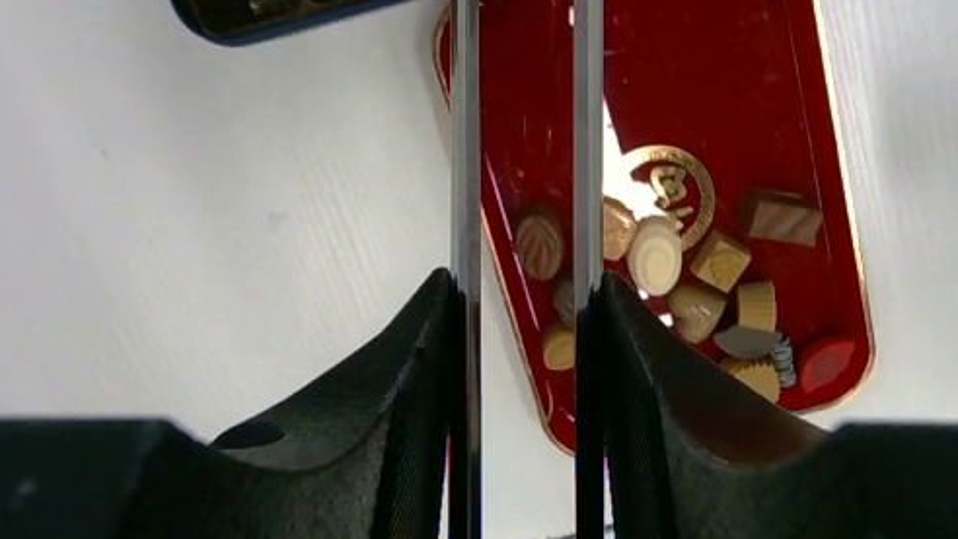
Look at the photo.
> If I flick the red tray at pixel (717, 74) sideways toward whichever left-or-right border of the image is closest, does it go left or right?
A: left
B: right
B
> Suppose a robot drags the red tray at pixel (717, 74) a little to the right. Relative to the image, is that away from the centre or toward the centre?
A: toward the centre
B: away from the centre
B
